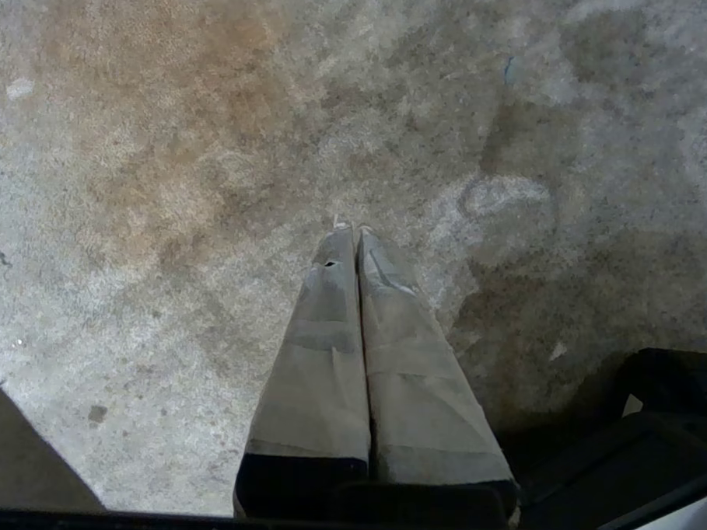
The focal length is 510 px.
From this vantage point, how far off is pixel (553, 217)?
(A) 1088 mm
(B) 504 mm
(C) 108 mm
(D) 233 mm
(B) 504 mm

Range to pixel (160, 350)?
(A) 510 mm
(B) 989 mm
(A) 510 mm

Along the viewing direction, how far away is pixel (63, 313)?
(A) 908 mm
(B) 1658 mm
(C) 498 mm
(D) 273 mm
(C) 498 mm

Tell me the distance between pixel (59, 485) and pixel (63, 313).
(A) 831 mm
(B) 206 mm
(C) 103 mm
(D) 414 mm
(B) 206 mm

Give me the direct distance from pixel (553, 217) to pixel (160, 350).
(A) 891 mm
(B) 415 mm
(B) 415 mm

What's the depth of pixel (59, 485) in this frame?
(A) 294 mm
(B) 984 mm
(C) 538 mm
(C) 538 mm

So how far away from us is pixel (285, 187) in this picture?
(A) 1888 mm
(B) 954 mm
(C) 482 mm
(C) 482 mm

